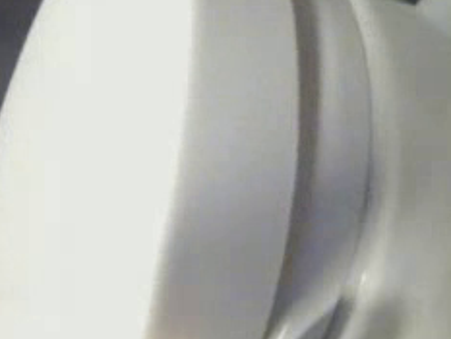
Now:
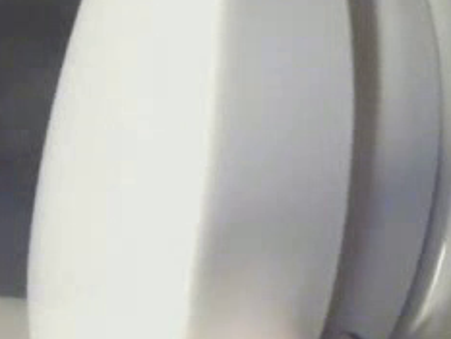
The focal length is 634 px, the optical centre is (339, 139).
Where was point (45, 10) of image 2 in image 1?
out of view
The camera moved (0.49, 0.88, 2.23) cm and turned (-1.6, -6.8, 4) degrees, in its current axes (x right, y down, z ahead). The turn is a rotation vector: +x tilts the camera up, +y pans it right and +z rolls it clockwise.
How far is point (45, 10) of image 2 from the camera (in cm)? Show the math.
Same point in image 1: out of view, so can't triangulate
Depth ≈ 61.0 cm
